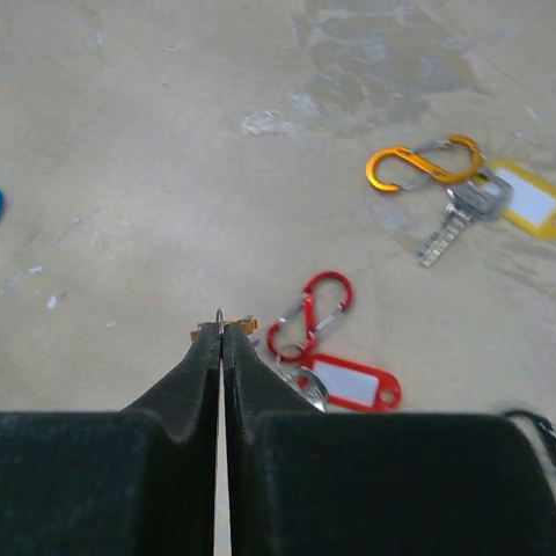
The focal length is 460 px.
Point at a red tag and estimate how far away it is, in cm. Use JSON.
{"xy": [358, 387], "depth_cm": 21.4}
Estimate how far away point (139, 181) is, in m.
0.25
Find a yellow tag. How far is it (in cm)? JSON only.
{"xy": [540, 209], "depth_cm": 20.6}
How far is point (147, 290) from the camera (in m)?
0.24
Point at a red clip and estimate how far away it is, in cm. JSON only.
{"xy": [304, 304], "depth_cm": 22.1}
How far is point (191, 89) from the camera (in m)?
0.25
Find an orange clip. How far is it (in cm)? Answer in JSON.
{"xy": [411, 156], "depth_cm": 21.8}
